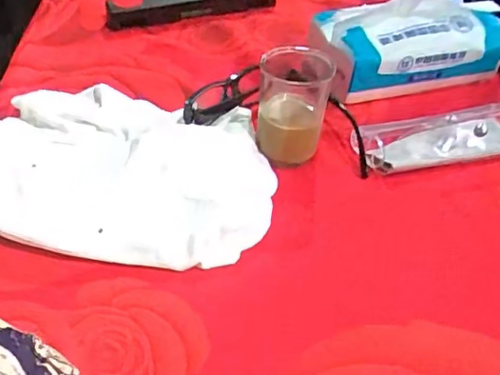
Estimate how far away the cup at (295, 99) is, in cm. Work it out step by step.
Opposite edges: (299, 46), (291, 166)
Real size ≈ 9.3 cm
Size in pixels = √((299 − 291)² + (166 − 46)²) = 120 px
Focal length ≈ 550 px
Depth = focal length × real size ÷ size in pixels = 550 × 9.3 ÷ 120 = 42.6 cm
